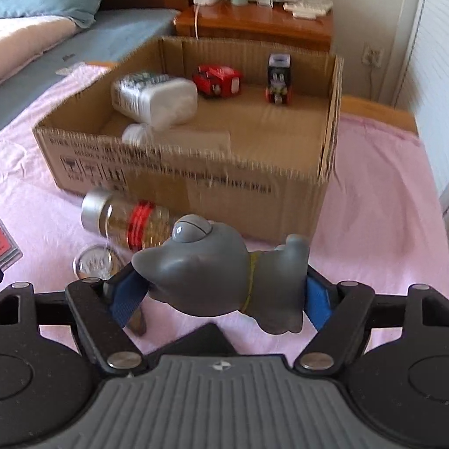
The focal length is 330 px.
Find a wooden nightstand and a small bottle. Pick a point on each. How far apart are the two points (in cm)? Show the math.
Wooden nightstand: at (250, 21), depth: about 84.4 cm
Small bottle: at (136, 225), depth: about 22.5 cm
Offset across the image: about 52.8 cm
Depth offset = 84.4 - 22.5 = 61.9 cm
Straight-line distance = sqrt(offset across the image^2 + depth offset^2) = sqrt(52.8^2 + 61.9^2) = 81.4 cm
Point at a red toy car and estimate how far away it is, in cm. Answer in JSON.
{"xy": [214, 80], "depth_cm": 37.5}
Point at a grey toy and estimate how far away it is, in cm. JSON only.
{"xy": [204, 272], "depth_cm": 11.1}
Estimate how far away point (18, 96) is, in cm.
61.9
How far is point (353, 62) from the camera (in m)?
1.182
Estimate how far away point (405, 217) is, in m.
0.272
